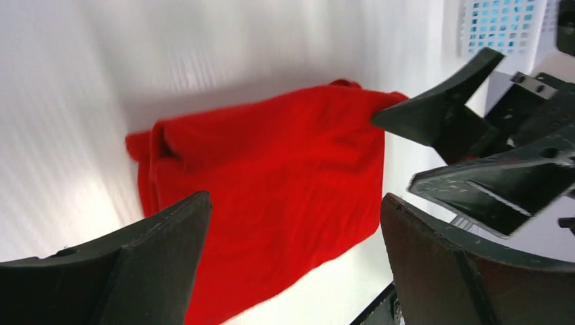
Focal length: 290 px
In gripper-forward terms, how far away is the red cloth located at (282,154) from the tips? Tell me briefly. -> Close to 8.8 cm.
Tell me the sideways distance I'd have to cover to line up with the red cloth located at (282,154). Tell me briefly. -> 0.9 cm left, roughly.
